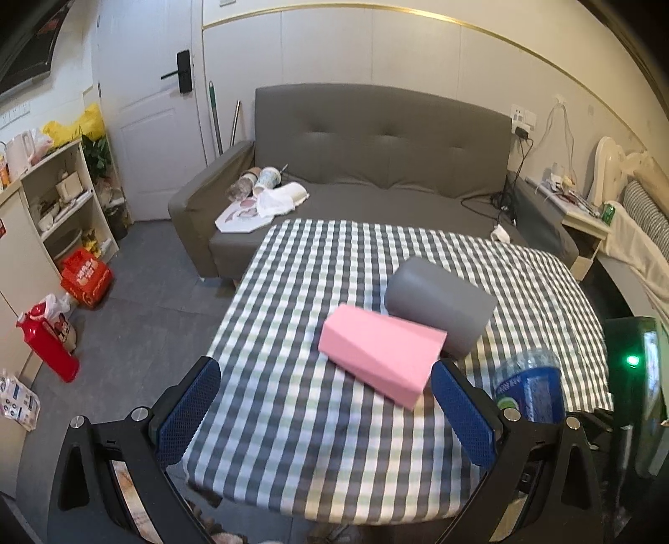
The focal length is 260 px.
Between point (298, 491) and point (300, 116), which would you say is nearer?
point (298, 491)

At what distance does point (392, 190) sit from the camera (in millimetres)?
1004

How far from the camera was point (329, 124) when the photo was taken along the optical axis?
93.0cm

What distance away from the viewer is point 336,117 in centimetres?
90.6

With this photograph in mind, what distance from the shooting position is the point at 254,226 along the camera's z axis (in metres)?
0.804

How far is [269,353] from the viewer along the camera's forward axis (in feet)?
0.800

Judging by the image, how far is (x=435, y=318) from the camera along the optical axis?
21.5 cm

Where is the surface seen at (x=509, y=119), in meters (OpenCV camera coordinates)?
(0.835, -0.761, 0.752)

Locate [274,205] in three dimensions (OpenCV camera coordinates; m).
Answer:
(-0.176, -0.283, 0.852)

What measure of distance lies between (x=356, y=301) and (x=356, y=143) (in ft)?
2.989

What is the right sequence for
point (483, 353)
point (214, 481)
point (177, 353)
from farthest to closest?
point (177, 353)
point (483, 353)
point (214, 481)

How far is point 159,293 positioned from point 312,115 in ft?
3.463

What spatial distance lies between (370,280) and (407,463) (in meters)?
0.217

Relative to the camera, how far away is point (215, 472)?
155mm

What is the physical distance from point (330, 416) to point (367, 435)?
35 millimetres

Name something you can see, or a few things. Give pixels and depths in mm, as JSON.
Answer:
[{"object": "worktop", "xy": [293, 440], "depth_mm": 183}, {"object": "bottle", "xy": [529, 385], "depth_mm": 148}, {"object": "grey sofa", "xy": [376, 155], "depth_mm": 972}, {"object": "grey cup", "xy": [439, 306], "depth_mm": 213}, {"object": "pink faceted cup", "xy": [381, 352], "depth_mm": 185}]

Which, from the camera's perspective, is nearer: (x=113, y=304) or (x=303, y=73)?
(x=303, y=73)

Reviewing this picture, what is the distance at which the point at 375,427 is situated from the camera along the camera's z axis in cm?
19.0
